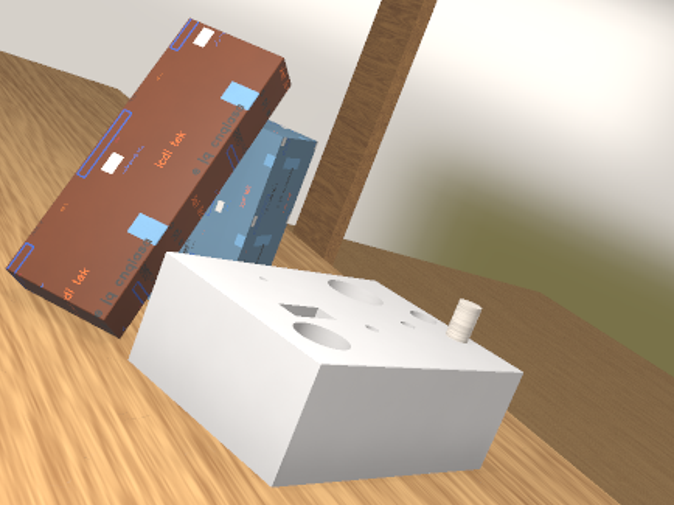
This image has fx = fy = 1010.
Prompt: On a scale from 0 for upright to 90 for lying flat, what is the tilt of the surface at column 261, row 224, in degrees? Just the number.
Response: 0

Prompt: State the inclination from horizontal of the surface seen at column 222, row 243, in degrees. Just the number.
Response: 90

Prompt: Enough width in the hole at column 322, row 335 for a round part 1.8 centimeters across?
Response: yes

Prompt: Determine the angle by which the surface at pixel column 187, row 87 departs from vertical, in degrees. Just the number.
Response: 32

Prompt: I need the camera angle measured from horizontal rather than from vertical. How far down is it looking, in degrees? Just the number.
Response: 11

